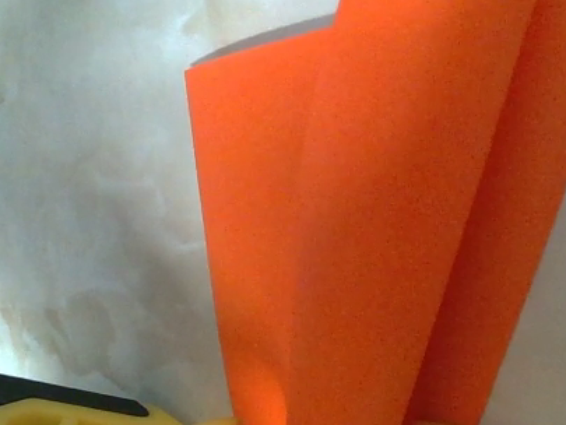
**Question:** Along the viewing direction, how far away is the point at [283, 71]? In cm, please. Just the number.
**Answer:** 9.4

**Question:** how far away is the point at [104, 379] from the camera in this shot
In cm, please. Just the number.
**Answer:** 16.0

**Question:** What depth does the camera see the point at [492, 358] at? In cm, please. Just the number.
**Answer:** 7.7

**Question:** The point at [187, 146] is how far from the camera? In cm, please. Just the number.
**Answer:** 11.8

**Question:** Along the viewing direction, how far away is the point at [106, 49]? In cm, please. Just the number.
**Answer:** 13.2

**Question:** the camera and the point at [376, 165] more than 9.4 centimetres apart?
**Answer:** Nope.

